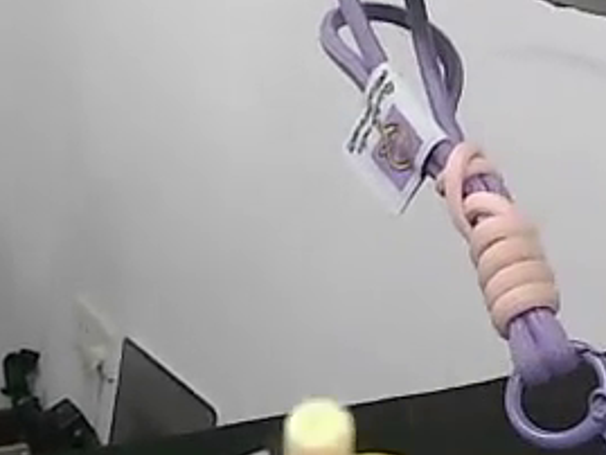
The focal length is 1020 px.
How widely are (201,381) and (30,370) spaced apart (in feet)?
1.89

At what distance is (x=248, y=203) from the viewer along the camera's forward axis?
1.31 metres

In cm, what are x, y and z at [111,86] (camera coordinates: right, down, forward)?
(-30.0, -22.1, 161.5)

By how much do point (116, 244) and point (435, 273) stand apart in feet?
2.42

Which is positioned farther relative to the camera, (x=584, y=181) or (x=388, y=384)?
(x=388, y=384)

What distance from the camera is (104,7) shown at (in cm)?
161.8

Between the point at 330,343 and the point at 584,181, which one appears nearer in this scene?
the point at 584,181

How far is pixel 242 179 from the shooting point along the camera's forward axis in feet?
4.33

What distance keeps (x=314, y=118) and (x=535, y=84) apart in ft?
1.11

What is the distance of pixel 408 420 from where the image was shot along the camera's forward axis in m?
0.65

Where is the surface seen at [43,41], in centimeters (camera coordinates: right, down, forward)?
(-43.6, -31.4, 174.4)

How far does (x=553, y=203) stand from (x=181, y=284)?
699mm

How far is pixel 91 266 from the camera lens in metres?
1.70

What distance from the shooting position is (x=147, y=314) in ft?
5.08

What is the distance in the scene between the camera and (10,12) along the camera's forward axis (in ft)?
5.63

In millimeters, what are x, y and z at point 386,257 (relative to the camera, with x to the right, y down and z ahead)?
(89, 33, 1089)

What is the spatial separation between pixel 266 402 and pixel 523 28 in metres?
0.60

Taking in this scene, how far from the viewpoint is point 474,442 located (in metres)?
0.63

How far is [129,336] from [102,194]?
23.5 centimetres

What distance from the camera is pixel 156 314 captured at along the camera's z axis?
1.53m
